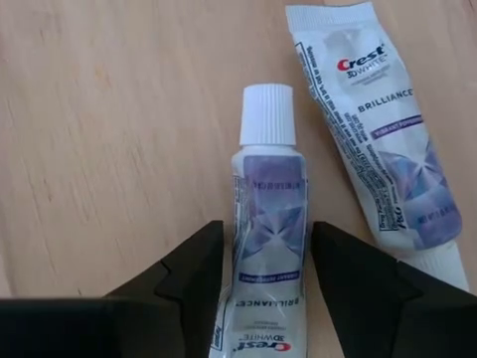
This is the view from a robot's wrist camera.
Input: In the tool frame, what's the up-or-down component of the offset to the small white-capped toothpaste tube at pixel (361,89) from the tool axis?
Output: Up: 0.049 meters
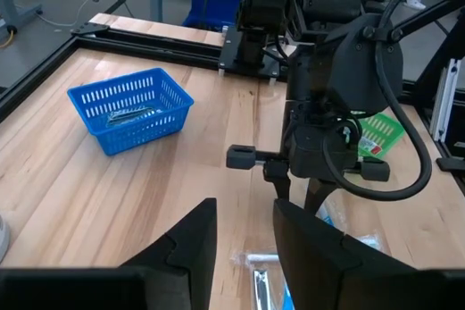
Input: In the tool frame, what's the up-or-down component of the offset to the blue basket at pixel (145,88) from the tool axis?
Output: Up: 0.007 meters
